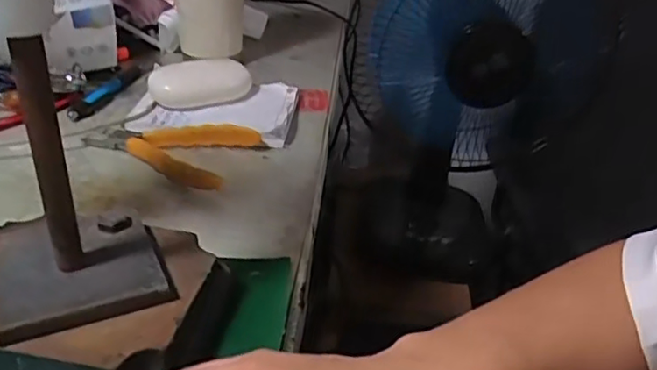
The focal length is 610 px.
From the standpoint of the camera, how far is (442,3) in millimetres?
742

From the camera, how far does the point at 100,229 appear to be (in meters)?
0.348

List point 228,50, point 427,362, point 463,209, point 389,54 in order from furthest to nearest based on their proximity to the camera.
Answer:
point 463,209 > point 389,54 > point 228,50 > point 427,362

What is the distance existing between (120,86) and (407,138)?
0.376 m

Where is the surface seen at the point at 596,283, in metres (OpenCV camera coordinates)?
(0.155, 0.057, 0.356)

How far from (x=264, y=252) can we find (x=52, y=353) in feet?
0.506

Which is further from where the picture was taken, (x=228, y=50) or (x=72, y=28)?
(x=228, y=50)

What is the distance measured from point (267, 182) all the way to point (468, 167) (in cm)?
42.6

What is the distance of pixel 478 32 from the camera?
0.715 meters

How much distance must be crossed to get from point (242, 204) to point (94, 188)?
0.372 feet

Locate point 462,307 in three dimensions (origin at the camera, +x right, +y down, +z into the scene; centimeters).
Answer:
(19.6, 18.0, 90.3)

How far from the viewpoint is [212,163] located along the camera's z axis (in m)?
0.502

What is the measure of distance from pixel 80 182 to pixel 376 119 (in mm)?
426

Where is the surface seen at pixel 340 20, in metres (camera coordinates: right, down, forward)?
(0.016, -0.221, 0.826)

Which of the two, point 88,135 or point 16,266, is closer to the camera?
point 16,266

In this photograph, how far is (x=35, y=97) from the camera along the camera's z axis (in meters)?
0.273

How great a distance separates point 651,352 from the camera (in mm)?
341

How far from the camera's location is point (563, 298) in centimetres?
34.3

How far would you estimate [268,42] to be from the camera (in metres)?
0.779

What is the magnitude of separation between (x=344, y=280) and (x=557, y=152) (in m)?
0.359

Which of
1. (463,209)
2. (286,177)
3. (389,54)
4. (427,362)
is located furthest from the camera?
(463,209)

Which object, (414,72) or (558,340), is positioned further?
(414,72)

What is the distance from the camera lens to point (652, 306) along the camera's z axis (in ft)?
1.104
